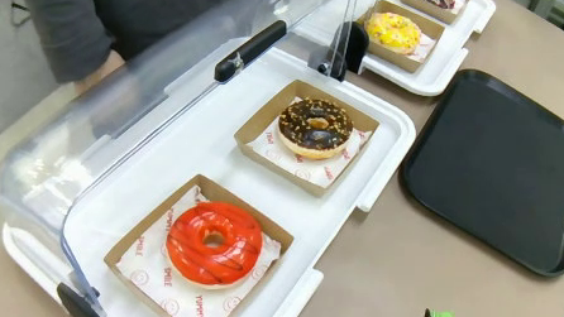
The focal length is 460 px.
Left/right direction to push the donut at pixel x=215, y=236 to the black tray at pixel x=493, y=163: right.
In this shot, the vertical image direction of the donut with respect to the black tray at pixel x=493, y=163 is down.
